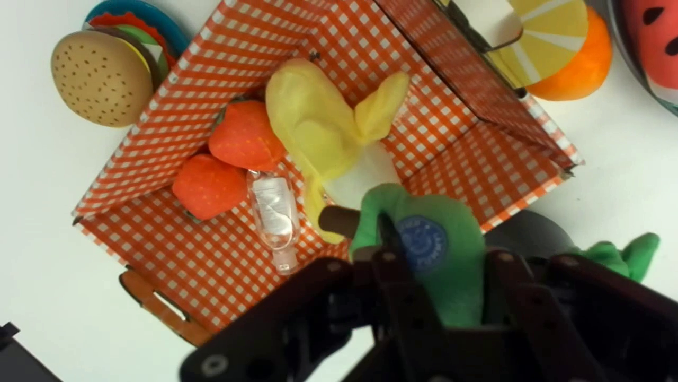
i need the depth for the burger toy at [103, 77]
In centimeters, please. 25.1 centimeters
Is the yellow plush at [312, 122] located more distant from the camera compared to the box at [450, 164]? no
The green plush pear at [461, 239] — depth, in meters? 0.142 meters
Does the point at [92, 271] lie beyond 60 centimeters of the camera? no
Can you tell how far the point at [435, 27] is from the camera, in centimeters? 19.7 centimeters
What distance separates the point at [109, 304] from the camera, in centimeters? 44.4 centimeters
